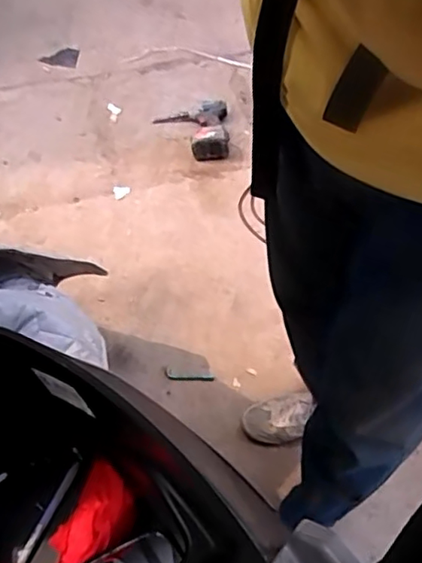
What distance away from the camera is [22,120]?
6.199 feet

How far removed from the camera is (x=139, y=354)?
4.460 feet

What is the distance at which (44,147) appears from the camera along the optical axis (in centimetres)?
181.6

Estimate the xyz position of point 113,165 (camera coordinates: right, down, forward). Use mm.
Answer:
(-289, -347, 1776)

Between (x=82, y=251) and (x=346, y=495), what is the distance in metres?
0.963

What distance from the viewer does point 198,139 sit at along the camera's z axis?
176.0cm

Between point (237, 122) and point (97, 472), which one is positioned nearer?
point (97, 472)

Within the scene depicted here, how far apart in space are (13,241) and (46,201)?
16.4 centimetres

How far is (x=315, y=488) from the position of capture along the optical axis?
88.5 cm

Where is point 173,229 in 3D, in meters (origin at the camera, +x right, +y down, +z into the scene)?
(-0.100, -0.138, 1.587)

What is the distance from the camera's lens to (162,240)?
5.126 feet

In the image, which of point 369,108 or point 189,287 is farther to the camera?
point 189,287

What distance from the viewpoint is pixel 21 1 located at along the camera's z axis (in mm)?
2287

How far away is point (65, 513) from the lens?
73.1 cm

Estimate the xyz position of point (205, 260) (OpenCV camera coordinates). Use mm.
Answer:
(-12, -52, 1513)

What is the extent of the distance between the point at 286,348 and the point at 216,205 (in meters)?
0.514

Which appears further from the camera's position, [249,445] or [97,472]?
[249,445]

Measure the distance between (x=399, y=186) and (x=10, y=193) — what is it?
1405 millimetres

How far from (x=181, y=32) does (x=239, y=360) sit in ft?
4.596

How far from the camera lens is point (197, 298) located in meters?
1.455

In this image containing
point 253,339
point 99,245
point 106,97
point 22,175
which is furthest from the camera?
point 106,97

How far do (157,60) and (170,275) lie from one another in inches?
37.54

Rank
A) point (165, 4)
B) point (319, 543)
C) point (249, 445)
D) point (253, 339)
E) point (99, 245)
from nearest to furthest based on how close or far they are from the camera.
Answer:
point (319, 543) < point (249, 445) < point (253, 339) < point (99, 245) < point (165, 4)
